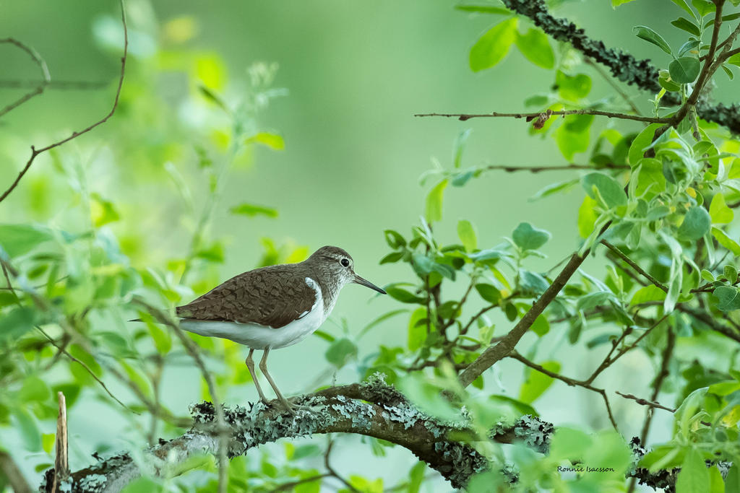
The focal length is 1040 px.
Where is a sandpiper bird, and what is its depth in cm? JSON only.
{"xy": [273, 305], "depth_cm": 77.4}
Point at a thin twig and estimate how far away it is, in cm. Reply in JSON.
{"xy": [547, 114], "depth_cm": 63.6}
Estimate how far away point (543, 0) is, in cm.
79.0
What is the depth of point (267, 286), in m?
0.783
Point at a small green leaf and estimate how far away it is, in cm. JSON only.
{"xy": [484, 9], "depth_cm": 81.6}
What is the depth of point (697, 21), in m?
0.659
